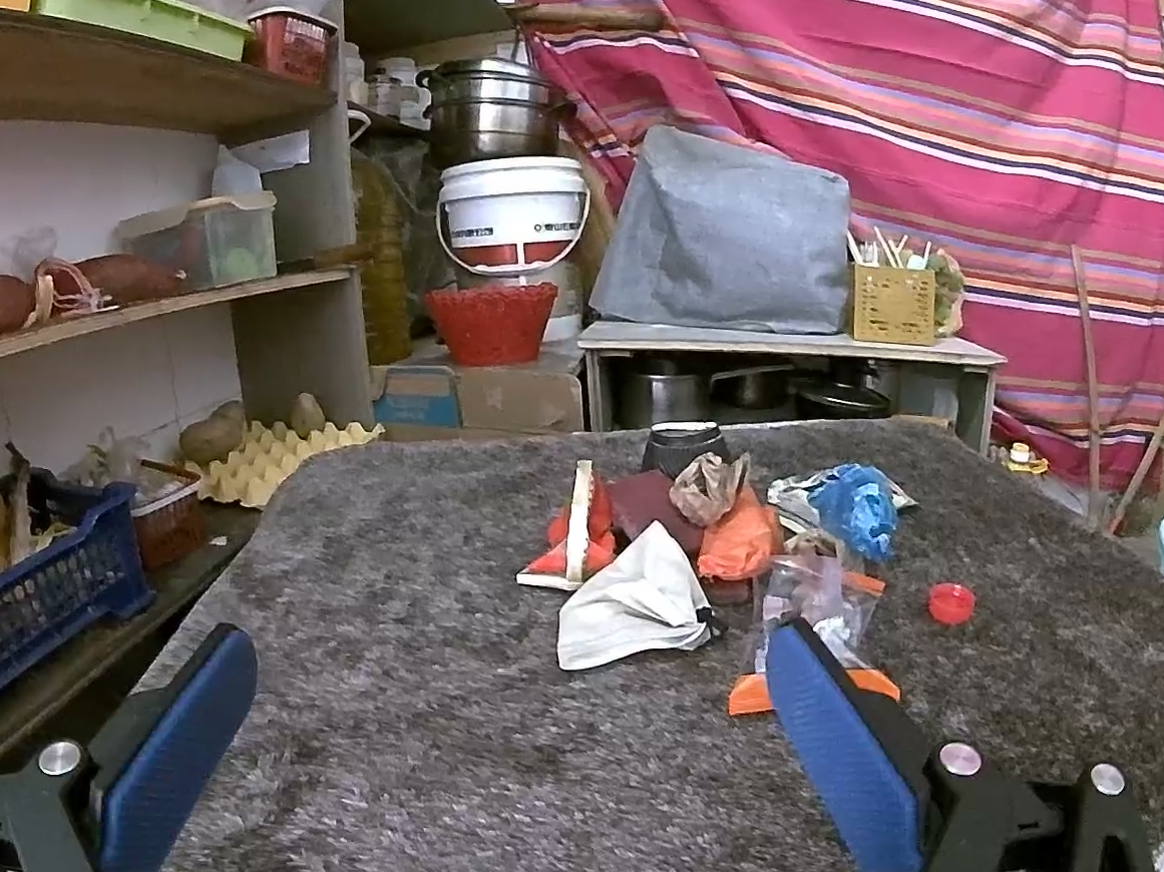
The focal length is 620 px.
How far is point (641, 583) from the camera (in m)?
0.337
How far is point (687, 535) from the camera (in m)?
0.396
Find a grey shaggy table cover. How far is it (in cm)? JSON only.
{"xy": [468, 821], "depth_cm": 22.4}
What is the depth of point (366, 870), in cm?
19.9
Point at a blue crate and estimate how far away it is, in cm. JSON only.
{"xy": [7, 620], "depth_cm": 38.6}
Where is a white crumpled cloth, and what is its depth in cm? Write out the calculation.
Pixel: (634, 605)
Opposite edges: (562, 608), (698, 581)
Size in the image = √((698 − 562)² + (608 − 581)²) = 139 px
Real size ≈ 8.0 cm
Distance from the camera = focal length × real size ÷ size in the image = 620 × 8.0 ÷ 139 = 35.7 cm
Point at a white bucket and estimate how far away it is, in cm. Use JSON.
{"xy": [513, 214], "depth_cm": 113.1}
